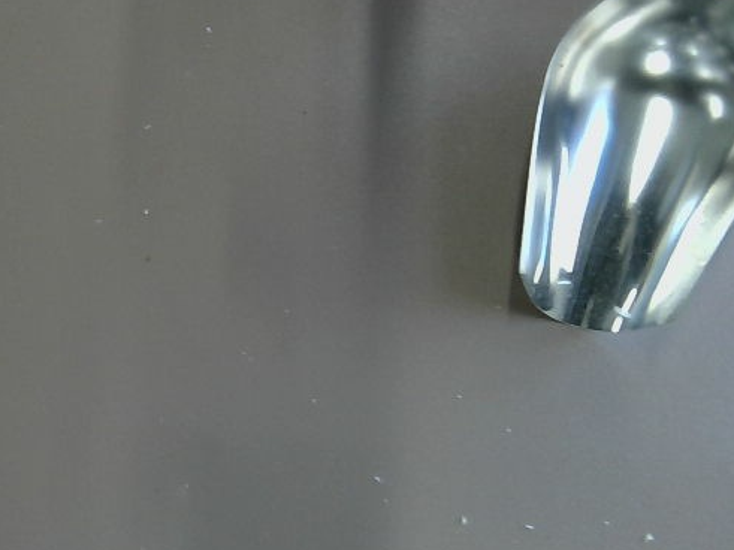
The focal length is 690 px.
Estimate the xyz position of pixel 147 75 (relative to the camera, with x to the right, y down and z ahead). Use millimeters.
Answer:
(-109, -99, 340)

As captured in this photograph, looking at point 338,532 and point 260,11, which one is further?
point 260,11

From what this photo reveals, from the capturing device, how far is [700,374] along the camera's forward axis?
1.023ft

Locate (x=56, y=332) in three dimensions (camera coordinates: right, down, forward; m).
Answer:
(-0.151, 0.028, 0.329)

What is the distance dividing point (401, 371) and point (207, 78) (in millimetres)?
171

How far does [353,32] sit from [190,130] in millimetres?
92

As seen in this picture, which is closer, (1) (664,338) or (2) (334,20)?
(1) (664,338)

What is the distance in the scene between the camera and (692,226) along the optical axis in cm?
29.3

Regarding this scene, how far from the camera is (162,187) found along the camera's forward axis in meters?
0.333

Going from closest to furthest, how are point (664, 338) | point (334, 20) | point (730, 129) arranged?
1. point (730, 129)
2. point (664, 338)
3. point (334, 20)

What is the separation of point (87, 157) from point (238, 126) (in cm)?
7.7

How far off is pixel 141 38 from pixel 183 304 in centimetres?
13.5

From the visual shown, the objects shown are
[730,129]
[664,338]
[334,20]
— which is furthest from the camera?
[334,20]

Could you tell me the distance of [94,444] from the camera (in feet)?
1.056

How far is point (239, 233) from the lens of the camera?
1.079 ft

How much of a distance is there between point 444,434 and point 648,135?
156 millimetres

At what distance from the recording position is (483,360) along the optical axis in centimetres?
31.7

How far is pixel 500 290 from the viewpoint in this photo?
0.320m

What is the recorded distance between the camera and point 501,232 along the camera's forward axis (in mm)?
323

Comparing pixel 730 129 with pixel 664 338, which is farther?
pixel 664 338

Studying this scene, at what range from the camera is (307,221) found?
1.076 ft

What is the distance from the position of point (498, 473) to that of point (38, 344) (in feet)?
0.743

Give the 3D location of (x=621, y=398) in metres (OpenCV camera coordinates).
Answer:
(0.113, 0.055, 0.312)
